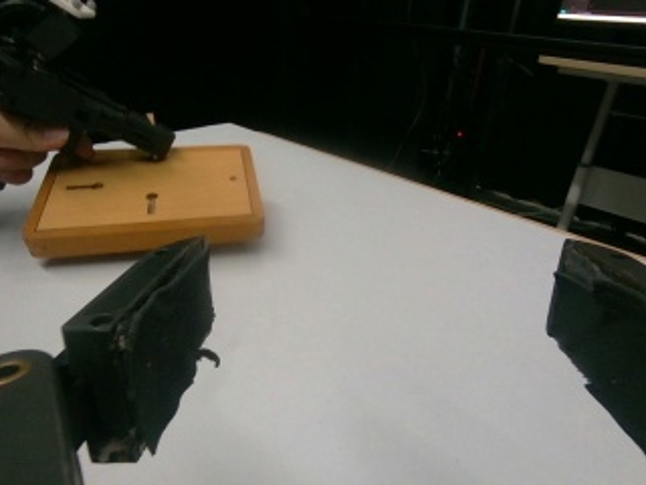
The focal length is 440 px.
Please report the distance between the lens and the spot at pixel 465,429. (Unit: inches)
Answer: 8.9in.
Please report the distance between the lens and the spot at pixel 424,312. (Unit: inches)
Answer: 12.4in.
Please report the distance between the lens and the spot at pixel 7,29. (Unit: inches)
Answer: 12.2in.
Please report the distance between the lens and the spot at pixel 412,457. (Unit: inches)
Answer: 8.3in.
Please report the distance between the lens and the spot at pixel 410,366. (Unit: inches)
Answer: 10.4in.
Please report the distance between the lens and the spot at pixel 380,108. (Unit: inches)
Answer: 68.4in.
